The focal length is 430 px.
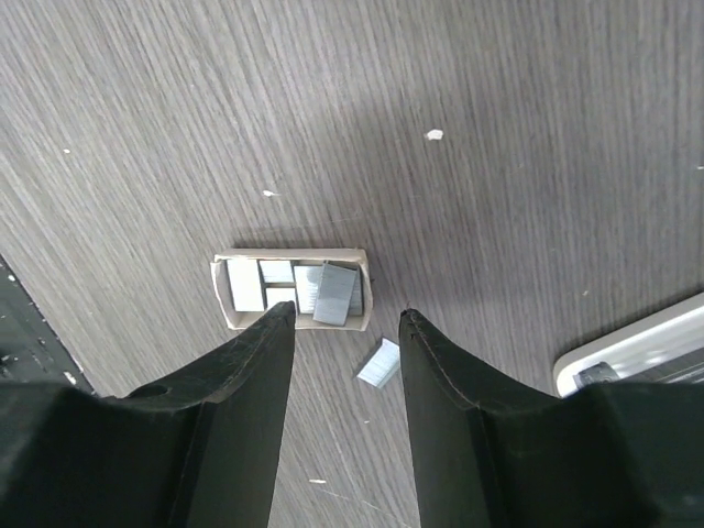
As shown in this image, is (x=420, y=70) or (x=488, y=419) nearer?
(x=488, y=419)

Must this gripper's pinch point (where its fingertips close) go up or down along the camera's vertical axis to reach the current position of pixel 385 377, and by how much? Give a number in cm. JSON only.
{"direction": "down", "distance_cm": 3.2}

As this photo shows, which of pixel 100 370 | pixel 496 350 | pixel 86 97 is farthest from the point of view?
pixel 100 370

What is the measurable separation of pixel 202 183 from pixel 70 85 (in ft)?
0.179

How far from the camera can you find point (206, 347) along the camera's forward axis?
0.195 meters

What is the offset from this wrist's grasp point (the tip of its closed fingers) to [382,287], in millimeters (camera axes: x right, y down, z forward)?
(14, -9, 20)

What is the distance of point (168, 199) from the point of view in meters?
0.164

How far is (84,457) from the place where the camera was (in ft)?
0.127

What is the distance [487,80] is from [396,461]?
176 millimetres

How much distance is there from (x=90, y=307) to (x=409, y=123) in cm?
16.1

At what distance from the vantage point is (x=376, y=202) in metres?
0.154

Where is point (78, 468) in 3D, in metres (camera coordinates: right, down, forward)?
(-0.025, 0.018, 0.038)

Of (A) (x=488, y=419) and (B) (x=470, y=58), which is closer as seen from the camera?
(A) (x=488, y=419)

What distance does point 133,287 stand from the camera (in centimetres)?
18.5

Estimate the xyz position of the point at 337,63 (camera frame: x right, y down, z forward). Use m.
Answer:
(-0.005, -0.063, 0.134)

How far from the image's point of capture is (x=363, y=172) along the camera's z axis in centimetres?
14.9

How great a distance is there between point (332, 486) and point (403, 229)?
15.3cm

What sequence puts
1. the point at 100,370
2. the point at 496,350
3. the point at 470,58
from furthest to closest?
the point at 100,370, the point at 496,350, the point at 470,58

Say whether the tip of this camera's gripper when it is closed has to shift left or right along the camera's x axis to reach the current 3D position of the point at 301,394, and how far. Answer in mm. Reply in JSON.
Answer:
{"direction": "left", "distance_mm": 21}

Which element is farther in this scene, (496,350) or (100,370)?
(100,370)

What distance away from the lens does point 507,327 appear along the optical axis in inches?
6.70

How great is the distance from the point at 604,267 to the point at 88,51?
19.3 centimetres

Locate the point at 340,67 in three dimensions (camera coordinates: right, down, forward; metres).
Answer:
(-0.004, -0.062, 0.135)

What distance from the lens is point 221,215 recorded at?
164 millimetres

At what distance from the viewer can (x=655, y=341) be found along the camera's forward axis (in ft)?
0.501

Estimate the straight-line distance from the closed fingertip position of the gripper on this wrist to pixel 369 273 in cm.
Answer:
2.4

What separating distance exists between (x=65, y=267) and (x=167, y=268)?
0.158 feet
